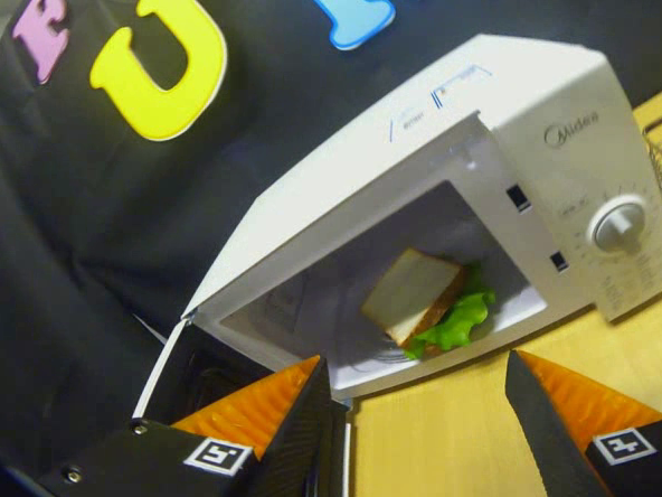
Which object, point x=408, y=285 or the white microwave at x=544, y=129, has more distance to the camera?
point x=408, y=285
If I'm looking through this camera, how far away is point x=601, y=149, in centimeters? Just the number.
14.4
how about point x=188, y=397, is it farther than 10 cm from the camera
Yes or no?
yes
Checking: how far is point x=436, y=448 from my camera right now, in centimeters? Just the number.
30.1
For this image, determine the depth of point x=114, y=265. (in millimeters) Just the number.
633
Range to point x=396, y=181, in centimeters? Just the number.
20.7
